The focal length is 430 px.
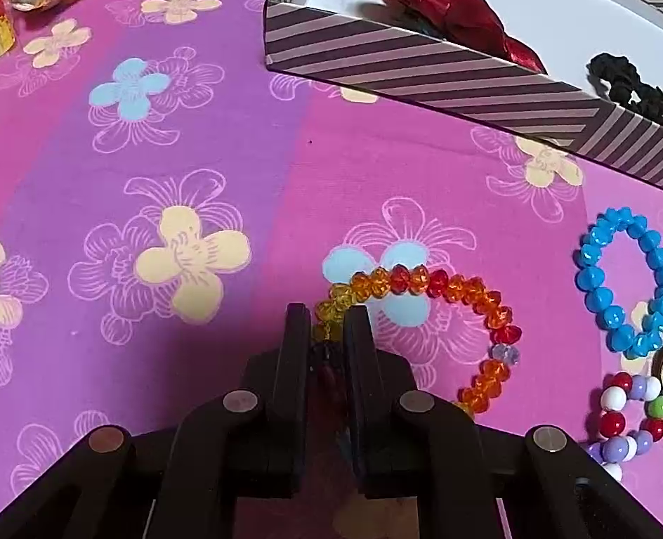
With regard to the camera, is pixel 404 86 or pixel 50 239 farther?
pixel 404 86

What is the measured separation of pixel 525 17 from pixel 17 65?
30.5 centimetres

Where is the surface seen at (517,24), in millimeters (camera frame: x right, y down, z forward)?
(117, -148, 219)

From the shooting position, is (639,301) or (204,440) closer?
(204,440)

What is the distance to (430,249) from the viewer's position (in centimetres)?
14.9

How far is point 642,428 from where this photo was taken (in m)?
0.125

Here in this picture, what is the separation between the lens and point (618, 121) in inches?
5.90

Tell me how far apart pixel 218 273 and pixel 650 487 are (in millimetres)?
181

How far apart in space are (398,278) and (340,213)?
3.1 centimetres

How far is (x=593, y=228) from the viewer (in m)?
0.155

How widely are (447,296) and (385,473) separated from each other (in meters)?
0.084

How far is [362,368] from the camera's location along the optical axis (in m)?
0.091

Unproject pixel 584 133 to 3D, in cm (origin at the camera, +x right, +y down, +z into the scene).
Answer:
(11.4, -5.8, 16.3)

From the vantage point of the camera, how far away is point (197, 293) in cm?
13.3

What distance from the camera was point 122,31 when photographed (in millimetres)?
181

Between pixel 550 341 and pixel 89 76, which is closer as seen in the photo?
pixel 550 341

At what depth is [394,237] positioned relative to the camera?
0.149 metres

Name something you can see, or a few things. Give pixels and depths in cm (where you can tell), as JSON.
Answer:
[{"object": "orange-red bead bracelet", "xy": [442, 299]}, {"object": "pink flowered cloth", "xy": [48, 180], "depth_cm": 14.2}]
